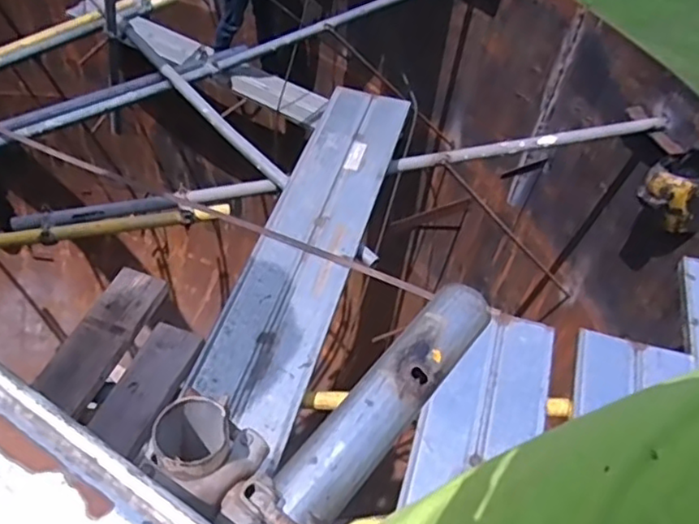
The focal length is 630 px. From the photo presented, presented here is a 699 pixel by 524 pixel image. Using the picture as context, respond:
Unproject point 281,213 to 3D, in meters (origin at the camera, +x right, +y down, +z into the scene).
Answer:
(-0.216, -0.152, 1.961)

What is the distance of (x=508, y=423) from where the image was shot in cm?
156.5

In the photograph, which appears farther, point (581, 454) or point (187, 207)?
point (187, 207)

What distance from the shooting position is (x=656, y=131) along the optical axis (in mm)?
2426

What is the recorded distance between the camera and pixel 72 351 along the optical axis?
1.556 meters

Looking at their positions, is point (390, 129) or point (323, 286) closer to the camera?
point (323, 286)

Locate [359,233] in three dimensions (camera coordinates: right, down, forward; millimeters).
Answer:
(28, -88, 1918)

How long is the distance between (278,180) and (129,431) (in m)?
0.974

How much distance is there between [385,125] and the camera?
2262mm

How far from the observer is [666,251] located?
2.599 m

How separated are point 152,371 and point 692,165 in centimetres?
195.1

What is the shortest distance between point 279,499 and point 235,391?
1177 mm

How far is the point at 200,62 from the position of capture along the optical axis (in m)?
2.501

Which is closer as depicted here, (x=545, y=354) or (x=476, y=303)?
(x=476, y=303)

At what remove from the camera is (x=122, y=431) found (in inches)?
56.66

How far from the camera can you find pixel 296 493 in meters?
0.395

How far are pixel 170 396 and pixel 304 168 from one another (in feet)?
3.026

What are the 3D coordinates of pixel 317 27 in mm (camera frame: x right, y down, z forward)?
(-146, -1046, 2784)

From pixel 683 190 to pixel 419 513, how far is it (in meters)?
2.304

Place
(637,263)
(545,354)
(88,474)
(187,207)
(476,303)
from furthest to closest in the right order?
(637,263)
(187,207)
(545,354)
(476,303)
(88,474)

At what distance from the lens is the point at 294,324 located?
1691 mm

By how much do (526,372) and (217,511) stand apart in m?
1.388

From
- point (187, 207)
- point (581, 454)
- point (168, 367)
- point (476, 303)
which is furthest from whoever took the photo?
point (187, 207)
